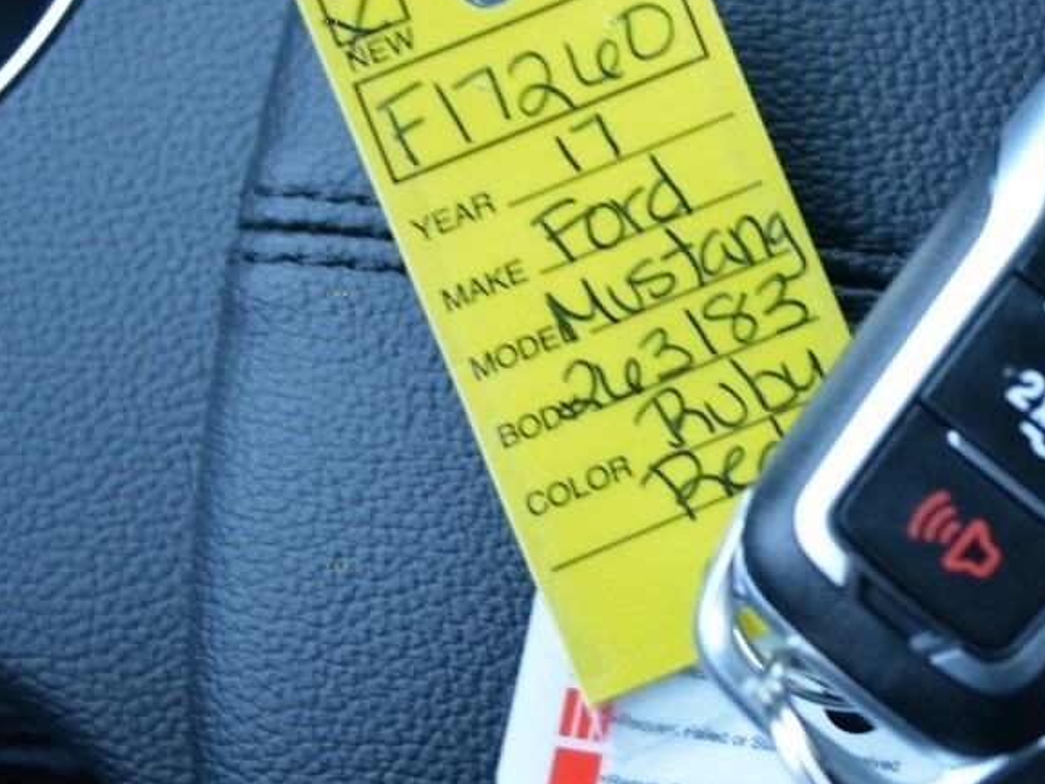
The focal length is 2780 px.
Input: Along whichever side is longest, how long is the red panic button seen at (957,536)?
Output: 1.8 cm.
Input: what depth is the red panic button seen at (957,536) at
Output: 21.8 cm.
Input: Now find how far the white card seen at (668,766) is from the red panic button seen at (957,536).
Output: 4.2 cm.
